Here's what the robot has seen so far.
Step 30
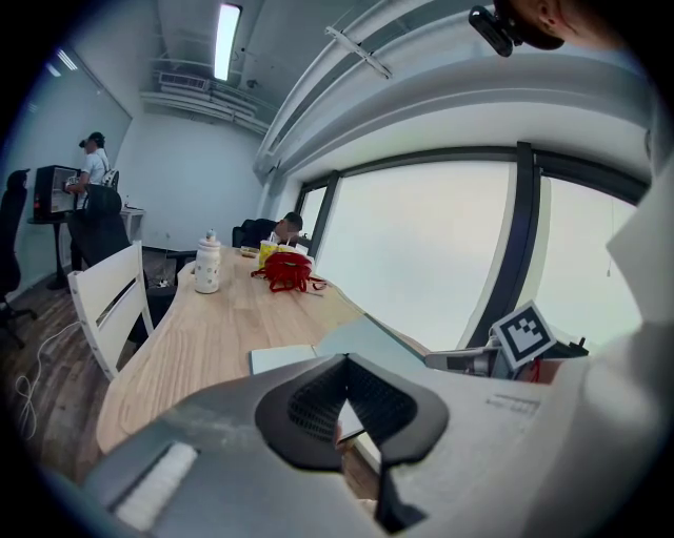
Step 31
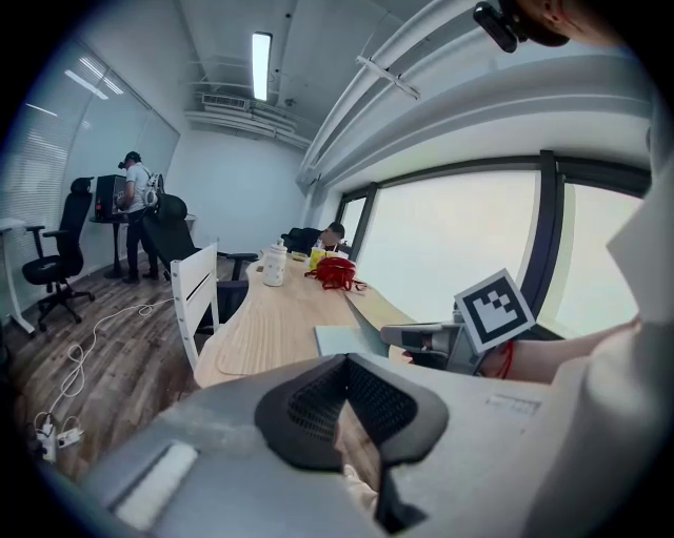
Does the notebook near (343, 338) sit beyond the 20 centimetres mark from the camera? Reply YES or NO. YES
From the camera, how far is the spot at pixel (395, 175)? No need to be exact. Depth: 139 centimetres.
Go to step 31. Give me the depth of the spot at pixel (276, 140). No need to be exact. 268 centimetres.
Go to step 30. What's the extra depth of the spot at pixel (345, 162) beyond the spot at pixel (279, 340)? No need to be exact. The spot at pixel (345, 162) sits 102 centimetres further back.
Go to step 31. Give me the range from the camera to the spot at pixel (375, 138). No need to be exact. It's roughly 120 centimetres from the lens.
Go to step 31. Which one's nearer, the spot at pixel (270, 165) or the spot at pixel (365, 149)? The spot at pixel (365, 149), it seems.
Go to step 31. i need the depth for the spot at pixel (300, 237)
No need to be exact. Depth: 167 centimetres.
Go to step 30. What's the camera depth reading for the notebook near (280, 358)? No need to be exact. It's about 28 centimetres away.
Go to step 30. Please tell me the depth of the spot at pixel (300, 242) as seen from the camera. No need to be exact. Maybe 212 centimetres.
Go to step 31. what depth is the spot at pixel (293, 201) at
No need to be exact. I'd estimate 319 centimetres.
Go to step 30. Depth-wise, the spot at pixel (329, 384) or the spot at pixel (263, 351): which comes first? The spot at pixel (329, 384) is closest.
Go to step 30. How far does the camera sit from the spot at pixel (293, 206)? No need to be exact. I'd estimate 234 centimetres.
